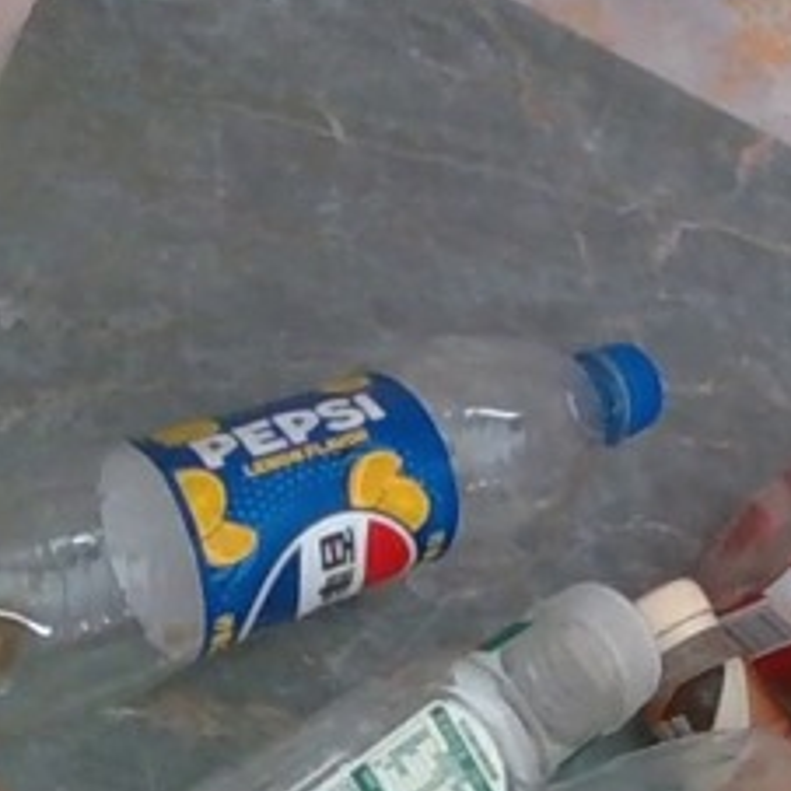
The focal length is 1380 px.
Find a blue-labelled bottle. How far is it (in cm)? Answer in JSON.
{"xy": [61, 586], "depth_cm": 31.1}
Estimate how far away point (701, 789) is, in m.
0.332
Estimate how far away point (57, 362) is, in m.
0.392
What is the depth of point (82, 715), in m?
0.351
